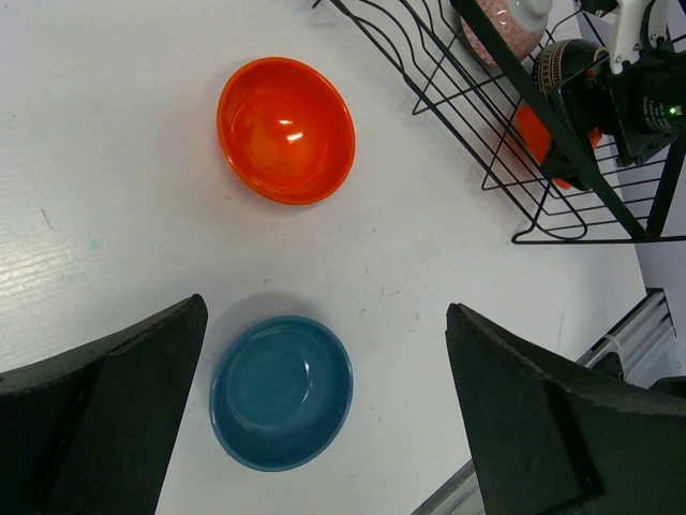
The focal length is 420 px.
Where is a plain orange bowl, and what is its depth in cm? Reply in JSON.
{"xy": [284, 122], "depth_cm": 34.2}
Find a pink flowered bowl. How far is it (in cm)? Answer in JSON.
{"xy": [520, 20], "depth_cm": 43.8}
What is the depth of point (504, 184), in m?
0.510
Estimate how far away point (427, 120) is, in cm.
45.4
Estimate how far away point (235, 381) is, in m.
0.332
